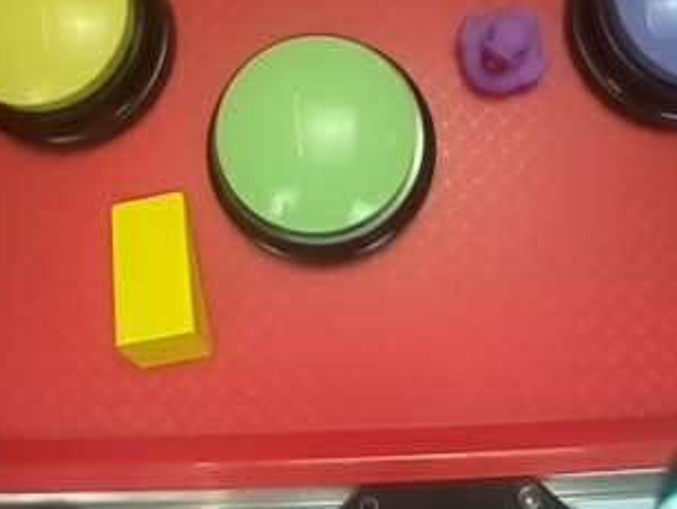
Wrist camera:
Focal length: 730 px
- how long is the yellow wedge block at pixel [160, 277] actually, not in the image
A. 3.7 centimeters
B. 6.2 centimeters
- B
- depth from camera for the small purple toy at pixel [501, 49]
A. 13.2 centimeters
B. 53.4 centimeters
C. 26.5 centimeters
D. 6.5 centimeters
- C
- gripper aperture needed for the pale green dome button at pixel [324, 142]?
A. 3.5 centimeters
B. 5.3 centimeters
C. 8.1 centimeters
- C
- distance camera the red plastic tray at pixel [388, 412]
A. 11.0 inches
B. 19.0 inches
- A
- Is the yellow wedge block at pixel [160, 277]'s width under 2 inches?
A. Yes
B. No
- A
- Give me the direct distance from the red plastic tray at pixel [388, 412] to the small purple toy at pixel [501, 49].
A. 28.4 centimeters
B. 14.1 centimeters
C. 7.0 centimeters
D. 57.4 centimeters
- B
